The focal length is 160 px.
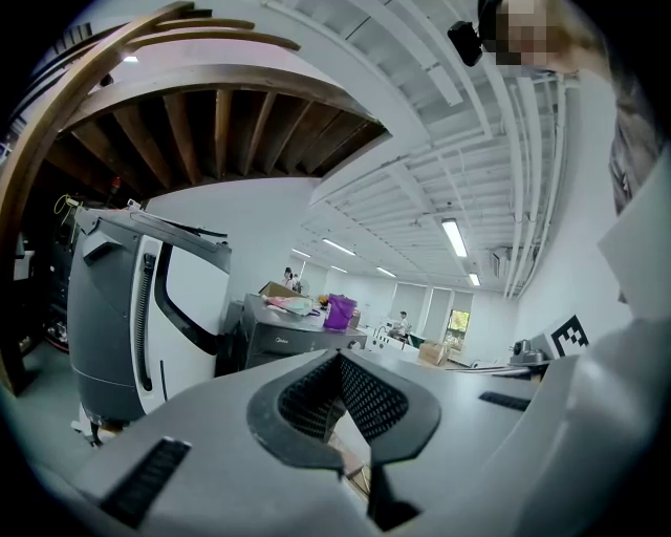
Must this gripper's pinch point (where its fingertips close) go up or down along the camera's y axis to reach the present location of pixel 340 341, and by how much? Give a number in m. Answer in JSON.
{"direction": "down", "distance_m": 0.280}

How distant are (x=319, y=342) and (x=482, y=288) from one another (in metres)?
5.69

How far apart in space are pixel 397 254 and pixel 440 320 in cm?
292.9

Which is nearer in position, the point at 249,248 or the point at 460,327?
the point at 249,248

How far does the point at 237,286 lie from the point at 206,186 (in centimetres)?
116.1

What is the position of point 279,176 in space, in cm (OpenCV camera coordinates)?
(-68.5, -115.2, 173.6)

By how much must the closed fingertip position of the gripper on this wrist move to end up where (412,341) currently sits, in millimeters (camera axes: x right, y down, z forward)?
(2630, 2383, 4717)

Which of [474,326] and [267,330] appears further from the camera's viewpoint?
[474,326]

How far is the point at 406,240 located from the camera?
333.9 centimetres

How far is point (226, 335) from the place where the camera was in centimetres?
125.4

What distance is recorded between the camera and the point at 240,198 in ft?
5.03

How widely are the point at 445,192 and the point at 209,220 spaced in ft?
9.17

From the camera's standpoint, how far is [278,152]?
1252mm

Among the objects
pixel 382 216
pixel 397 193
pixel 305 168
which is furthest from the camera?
pixel 382 216

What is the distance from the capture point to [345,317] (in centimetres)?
81.5

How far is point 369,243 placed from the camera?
416.6 cm

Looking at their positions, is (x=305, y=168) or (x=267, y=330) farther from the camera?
(x=305, y=168)

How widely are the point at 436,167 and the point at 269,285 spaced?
2156 millimetres

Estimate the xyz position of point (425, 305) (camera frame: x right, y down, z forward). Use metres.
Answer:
(3.152, 1.255, 5.054)

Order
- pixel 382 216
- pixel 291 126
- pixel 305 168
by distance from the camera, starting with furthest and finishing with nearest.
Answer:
pixel 382 216, pixel 305 168, pixel 291 126

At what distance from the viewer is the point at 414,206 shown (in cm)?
216.9

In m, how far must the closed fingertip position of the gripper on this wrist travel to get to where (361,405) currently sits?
0.04

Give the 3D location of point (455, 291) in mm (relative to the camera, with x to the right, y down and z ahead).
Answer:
(4094, 718, 4620)

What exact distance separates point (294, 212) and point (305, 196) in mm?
295

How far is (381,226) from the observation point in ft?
10.29

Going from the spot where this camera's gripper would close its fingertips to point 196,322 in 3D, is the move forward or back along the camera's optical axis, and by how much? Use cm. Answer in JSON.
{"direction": "forward", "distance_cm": 36.9}

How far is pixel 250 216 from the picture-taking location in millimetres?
1635
